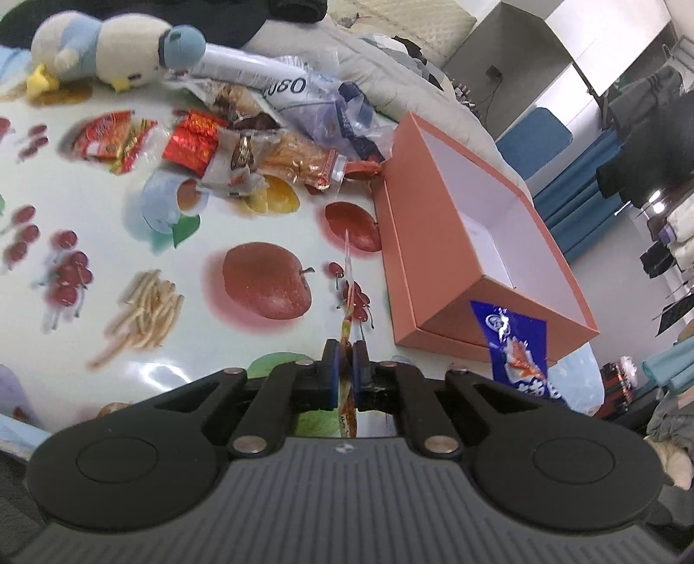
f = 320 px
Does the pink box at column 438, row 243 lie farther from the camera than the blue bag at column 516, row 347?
yep
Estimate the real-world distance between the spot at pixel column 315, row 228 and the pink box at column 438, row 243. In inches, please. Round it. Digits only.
5
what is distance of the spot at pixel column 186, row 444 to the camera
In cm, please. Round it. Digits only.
5
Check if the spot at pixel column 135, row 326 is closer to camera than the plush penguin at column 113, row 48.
yep
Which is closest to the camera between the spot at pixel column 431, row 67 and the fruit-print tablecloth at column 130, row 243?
fruit-print tablecloth at column 130, row 243
